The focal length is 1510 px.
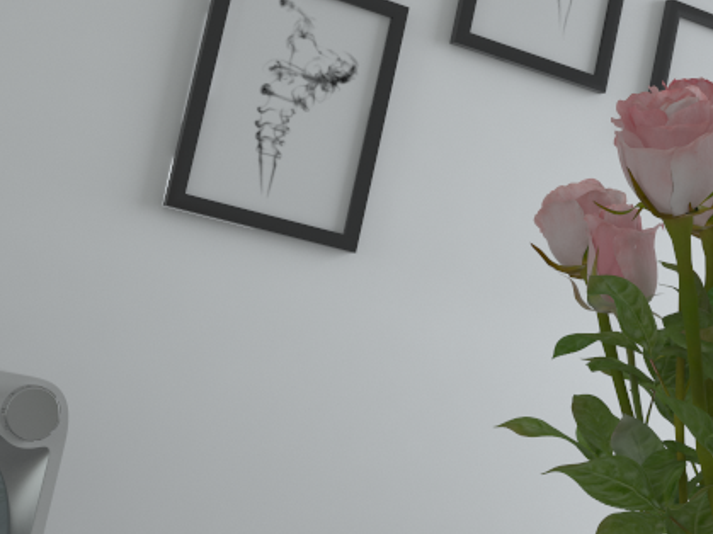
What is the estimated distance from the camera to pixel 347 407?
181 centimetres

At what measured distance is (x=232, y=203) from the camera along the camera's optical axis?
1753 mm

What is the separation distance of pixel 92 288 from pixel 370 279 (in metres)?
0.33

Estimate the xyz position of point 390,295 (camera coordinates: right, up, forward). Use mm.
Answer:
(42, -34, 1837)

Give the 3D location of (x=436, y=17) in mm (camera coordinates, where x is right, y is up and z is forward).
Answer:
(99, 308, 1864)

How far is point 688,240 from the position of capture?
675 mm

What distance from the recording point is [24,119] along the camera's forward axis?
1.68 metres

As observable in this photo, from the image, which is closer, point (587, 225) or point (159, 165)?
point (587, 225)

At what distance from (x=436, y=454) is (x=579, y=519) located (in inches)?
8.9

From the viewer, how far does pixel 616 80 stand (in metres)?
1.97

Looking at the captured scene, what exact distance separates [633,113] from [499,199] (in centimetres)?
124

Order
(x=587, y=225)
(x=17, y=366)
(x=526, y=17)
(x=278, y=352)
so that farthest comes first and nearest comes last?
(x=526, y=17), (x=278, y=352), (x=17, y=366), (x=587, y=225)

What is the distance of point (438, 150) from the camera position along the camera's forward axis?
6.11 feet

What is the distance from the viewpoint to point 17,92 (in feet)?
5.49

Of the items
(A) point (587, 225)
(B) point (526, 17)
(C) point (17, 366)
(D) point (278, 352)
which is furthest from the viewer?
(B) point (526, 17)

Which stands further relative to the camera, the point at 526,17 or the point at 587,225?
the point at 526,17

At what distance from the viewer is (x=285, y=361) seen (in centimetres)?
178

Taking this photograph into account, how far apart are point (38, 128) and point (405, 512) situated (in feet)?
2.04

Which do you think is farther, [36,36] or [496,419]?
[496,419]

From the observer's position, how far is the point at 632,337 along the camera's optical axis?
0.77 metres

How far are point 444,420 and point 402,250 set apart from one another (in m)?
0.22

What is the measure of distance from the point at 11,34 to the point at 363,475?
0.64m

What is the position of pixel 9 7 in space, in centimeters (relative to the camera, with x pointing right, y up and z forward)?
(-37, 28, 167)
